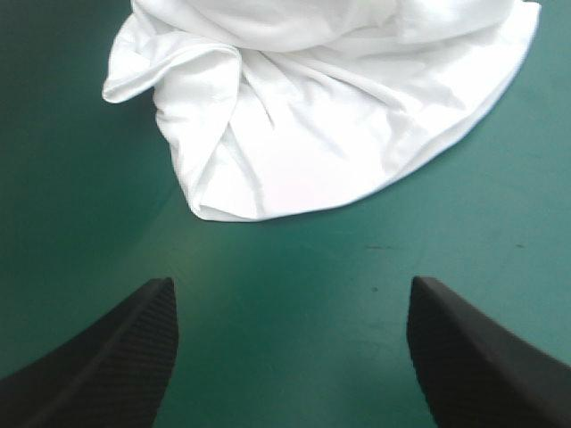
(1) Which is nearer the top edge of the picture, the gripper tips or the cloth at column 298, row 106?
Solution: The cloth at column 298, row 106.
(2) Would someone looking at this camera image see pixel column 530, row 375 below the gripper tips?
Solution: Yes.
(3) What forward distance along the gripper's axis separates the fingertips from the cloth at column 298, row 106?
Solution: 212 millimeters.
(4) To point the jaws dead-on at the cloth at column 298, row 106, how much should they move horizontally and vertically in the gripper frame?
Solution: 8 millimeters right / 20 millimeters up.
